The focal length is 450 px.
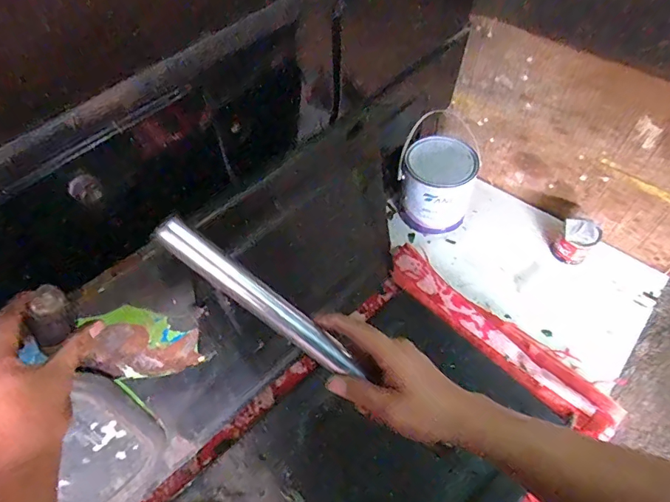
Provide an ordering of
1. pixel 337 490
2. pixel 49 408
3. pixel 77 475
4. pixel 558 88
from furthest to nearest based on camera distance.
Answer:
pixel 558 88, pixel 337 490, pixel 77 475, pixel 49 408

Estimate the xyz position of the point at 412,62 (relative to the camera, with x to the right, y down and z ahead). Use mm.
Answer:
(169, -411, 974)

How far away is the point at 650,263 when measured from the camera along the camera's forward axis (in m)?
0.884

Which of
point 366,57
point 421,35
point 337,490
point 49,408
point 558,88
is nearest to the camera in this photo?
point 49,408

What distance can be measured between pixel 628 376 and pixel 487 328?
89.7cm

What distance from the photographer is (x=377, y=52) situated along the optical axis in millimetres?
1000

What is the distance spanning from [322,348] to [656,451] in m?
1.372

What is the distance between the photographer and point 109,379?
50.1 centimetres

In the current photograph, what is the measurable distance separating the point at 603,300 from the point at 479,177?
36.2 cm

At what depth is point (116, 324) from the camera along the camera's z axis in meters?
0.475

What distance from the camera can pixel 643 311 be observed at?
0.835m

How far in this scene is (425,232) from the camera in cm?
96.0

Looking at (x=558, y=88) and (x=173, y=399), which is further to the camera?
(x=558, y=88)

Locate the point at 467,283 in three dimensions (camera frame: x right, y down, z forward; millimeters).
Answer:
(264, 66, 894)

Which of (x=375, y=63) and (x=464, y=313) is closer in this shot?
(x=464, y=313)

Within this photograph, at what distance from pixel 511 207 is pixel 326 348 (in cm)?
75.4

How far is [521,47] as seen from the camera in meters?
0.794

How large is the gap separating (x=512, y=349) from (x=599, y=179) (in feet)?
1.213

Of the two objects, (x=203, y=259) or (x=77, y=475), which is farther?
(x=77, y=475)

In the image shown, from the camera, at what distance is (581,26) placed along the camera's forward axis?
2.789 feet

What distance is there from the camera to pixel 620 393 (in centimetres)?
135.1

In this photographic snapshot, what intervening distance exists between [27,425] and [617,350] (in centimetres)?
85.9

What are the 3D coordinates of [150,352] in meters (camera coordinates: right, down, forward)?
(-0.222, 0.122, 0.537)
